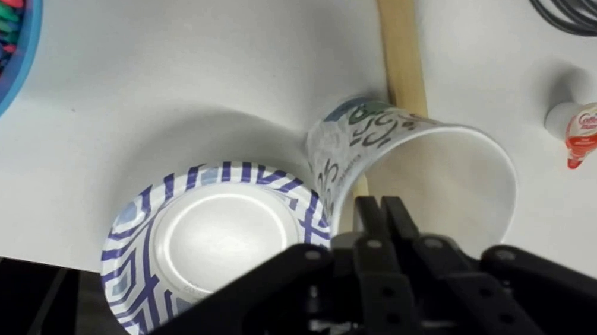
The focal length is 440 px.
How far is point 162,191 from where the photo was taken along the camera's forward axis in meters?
0.242

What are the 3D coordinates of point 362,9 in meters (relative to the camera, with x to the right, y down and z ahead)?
(0.039, -0.098, 0.273)

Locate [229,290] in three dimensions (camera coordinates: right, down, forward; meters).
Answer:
(-0.016, 0.030, 0.103)

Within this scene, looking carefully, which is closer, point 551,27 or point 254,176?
point 254,176

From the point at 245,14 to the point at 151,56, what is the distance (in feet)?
0.196

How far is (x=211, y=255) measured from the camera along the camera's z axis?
0.986 ft

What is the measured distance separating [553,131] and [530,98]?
28mm

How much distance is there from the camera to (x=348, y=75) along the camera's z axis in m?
0.285

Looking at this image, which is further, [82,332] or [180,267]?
[82,332]

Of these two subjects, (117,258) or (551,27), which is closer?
(117,258)

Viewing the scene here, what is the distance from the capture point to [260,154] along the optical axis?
0.954 ft

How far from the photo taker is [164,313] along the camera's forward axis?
0.957 ft

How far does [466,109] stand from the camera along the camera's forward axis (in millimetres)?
306

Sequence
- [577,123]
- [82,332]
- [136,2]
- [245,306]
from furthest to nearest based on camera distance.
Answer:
[82,332], [577,123], [136,2], [245,306]

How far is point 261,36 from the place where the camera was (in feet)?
0.871

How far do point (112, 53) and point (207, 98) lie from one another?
2.26 inches

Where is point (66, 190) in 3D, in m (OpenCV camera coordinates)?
(-0.144, 0.014, 0.272)

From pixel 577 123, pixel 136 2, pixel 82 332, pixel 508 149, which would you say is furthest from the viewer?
pixel 82 332

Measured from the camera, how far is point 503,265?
11.5 cm

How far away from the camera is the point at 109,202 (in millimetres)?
280

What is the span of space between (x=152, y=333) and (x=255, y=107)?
8.04 inches

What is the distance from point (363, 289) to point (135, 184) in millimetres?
220

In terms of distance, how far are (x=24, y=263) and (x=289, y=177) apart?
28.44 inches
